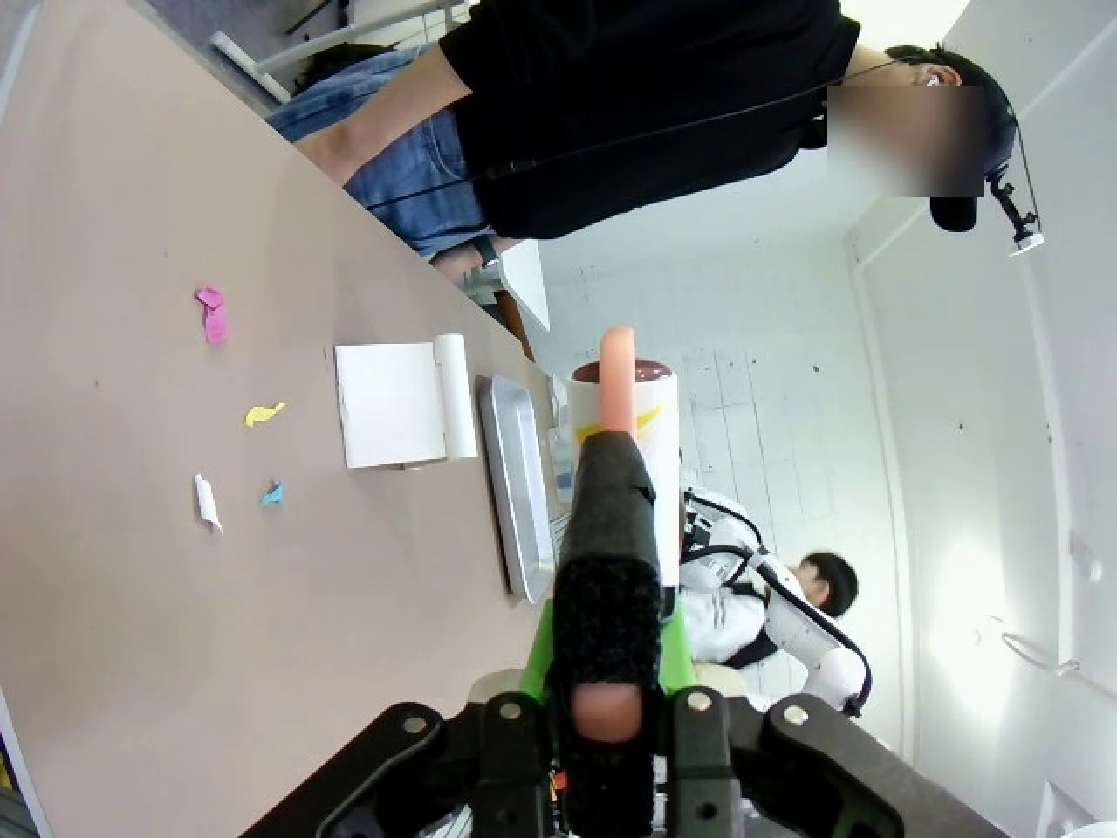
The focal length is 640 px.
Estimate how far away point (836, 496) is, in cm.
396.7
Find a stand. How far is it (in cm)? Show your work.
Position in the image: (393, 407)
Edge pixels: (339, 409), (471, 395)
Apparent span = sqrt((471 - 339)^2 + (409 - 395)^2) = 133 px
Actual span ≈ 11.2 cm
Depth = focal length * actual span / apparent span = 640 * 11.2 / 133 = 53.9 cm
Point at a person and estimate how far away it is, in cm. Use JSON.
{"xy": [611, 105], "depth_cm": 67.4}
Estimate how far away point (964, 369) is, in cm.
263.5
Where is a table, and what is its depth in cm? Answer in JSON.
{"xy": [105, 611], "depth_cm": 22.6}
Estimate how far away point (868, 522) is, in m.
3.894
